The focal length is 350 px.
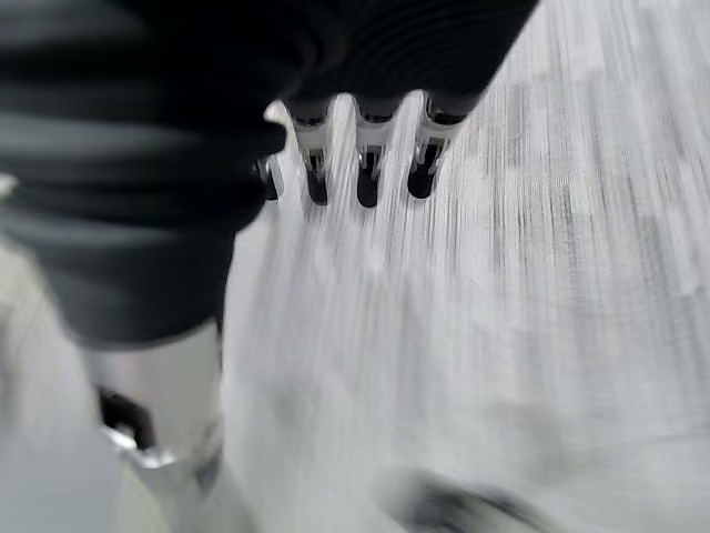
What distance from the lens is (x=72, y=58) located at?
0.042 meters

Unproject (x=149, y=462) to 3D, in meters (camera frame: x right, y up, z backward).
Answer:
(-0.055, -0.053, -0.103)

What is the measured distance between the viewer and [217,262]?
0.072 meters

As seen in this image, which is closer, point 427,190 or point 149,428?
point 149,428

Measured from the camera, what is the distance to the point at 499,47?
0.084 metres

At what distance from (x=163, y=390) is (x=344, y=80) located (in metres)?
0.084

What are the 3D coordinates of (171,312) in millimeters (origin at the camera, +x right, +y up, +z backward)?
(-32, -6, -66)

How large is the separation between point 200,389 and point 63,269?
0.157 feet

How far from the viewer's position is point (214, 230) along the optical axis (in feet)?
0.213

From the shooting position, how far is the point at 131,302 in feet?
0.205

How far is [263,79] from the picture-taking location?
0.060m

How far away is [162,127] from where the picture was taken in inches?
1.87

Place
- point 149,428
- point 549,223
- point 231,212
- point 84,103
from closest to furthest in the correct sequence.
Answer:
point 84,103 < point 231,212 < point 149,428 < point 549,223

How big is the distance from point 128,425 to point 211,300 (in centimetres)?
4.3

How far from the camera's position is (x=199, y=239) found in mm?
63

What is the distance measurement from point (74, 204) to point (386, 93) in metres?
0.073

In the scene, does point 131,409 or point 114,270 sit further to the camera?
point 131,409

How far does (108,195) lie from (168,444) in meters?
0.077

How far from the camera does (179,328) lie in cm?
7.0

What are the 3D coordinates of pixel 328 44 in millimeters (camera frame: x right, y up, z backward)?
(-2, 46, -69)

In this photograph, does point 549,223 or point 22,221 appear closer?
point 22,221

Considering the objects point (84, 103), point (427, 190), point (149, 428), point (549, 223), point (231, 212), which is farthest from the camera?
point (549, 223)
